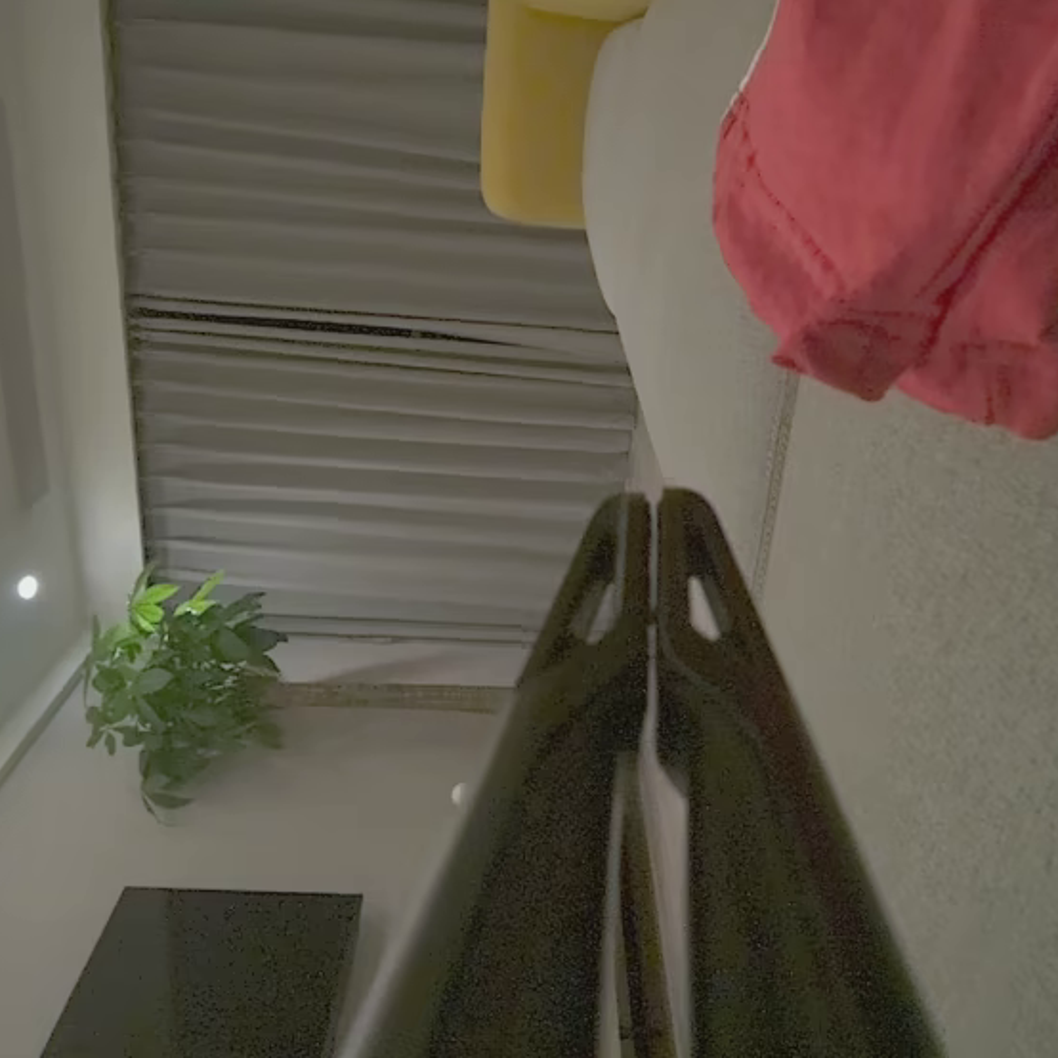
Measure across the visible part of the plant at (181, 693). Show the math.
Real size: about 71.8 cm
Endpoints: (175, 806), (187, 598)
Size in pixels = sqrt((187 - 175)^2 + (806 - 598)^2) = 208 px
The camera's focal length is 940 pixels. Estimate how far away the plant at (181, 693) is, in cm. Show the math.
Depth = focal length * real size / size in pixels = 940 * 71.8 / 208 = 324.5 cm
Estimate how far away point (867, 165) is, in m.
0.153
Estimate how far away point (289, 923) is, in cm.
267.9
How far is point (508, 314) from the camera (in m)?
3.760
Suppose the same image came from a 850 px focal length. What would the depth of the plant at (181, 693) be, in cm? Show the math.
Depth = focal length * real size / size in pixels = 850 * 71.8 / 208 = 293.4 cm
